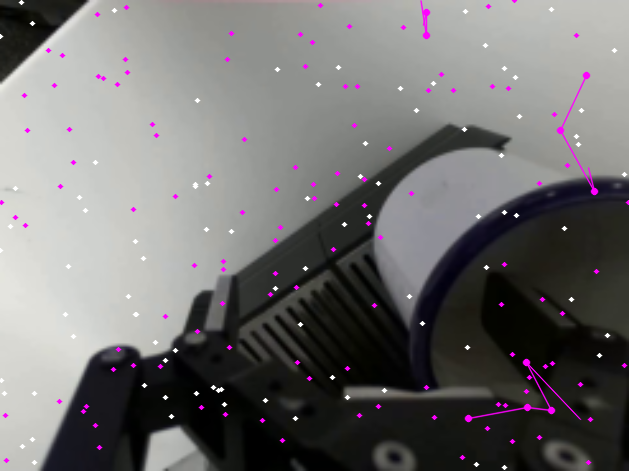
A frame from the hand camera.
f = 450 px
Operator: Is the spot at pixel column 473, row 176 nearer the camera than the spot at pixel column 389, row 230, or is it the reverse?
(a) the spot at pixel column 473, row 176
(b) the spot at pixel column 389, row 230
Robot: a
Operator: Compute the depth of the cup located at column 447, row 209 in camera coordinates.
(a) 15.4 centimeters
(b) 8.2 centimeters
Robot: a
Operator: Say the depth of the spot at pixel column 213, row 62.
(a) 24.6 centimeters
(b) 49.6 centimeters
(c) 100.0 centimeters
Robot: a
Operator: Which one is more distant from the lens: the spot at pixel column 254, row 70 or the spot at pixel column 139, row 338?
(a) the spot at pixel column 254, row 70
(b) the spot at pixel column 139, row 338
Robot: b
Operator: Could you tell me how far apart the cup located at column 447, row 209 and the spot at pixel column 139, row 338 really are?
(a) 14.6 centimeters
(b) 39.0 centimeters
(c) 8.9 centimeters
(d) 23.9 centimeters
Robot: d
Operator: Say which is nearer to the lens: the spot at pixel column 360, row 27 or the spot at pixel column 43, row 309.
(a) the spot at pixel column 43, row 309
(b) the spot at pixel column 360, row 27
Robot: b
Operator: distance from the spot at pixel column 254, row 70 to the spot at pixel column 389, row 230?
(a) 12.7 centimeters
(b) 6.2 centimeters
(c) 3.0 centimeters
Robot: a
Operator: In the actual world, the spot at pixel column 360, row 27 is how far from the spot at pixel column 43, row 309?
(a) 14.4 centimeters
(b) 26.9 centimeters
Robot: b
